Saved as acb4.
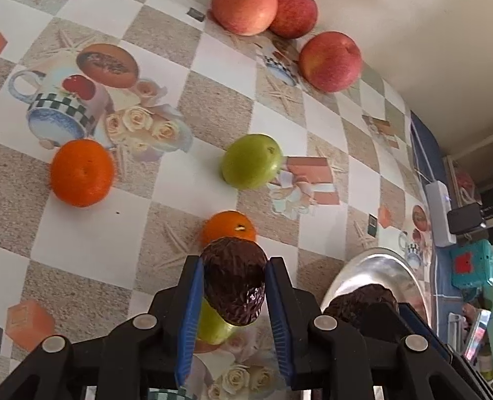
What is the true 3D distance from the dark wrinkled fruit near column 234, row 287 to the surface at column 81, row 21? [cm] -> 24.1
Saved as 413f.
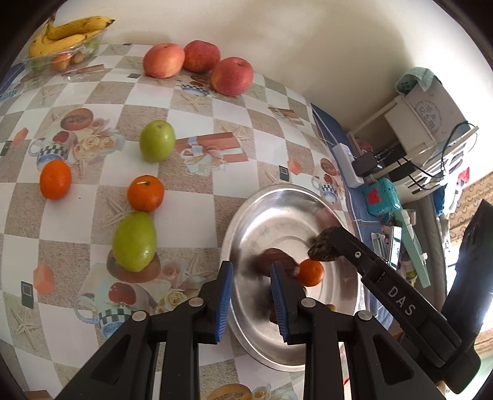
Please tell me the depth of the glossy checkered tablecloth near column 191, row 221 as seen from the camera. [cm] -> 19.2
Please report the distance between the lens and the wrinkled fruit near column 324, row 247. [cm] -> 17.6
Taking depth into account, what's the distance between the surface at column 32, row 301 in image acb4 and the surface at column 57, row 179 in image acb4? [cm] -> 7.3
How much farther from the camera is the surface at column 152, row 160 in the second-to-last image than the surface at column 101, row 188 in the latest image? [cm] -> 5.9
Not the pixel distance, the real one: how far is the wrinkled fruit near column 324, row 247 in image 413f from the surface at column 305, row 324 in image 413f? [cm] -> 11.9
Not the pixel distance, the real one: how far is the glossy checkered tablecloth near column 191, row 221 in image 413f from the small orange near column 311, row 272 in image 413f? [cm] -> 15.2
